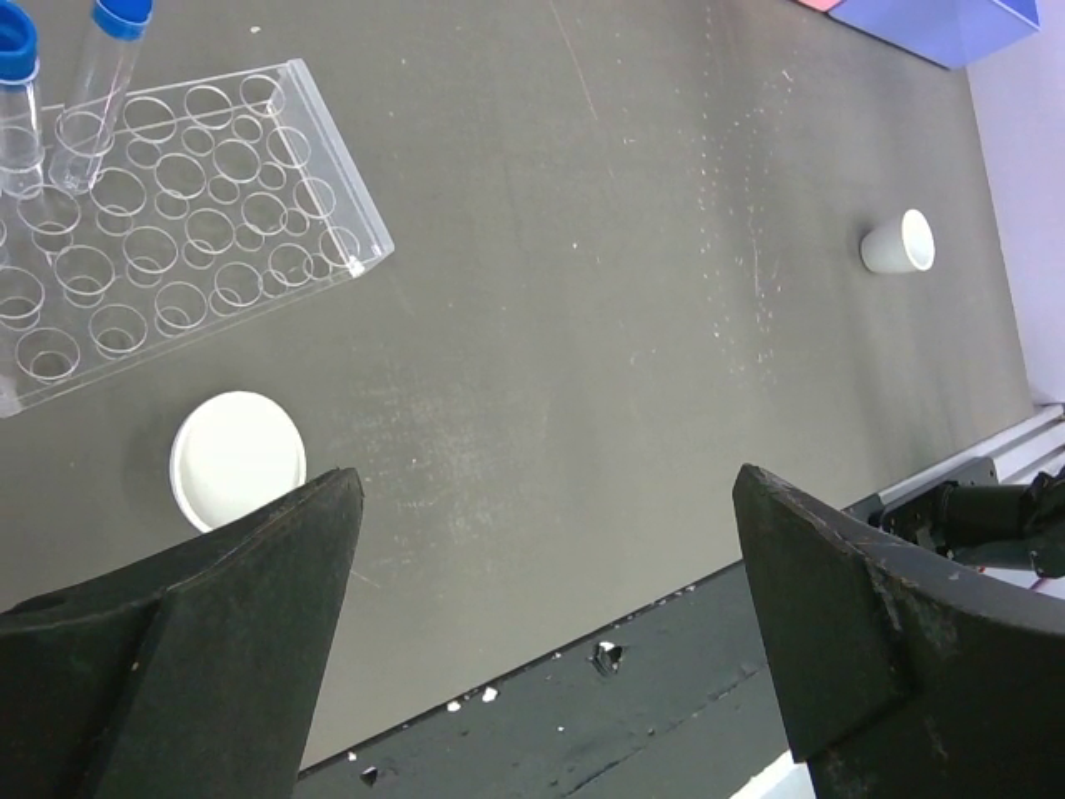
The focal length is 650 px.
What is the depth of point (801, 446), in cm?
42.8
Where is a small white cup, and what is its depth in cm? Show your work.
Position in the image: (901, 248)
Edge pixels: (860, 246), (933, 239)
Size in the image = sqrt((933 - 860)^2 + (246 - 239)^2) = 73 px
Real size: about 5.4 cm
Distance = focal length * real size / size in the image = 650 * 5.4 / 73 = 48.1 cm
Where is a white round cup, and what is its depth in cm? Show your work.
Position in the image: (238, 456)
Edge pixels: (172, 485), (293, 424)
Size in the image = sqrt((293 - 172)^2 + (485 - 424)^2) = 136 px
Real size: about 4.8 cm
Distance = focal length * real size / size in the image = 650 * 4.8 / 136 = 22.9 cm
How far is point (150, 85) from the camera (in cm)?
23.4
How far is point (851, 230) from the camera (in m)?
0.493
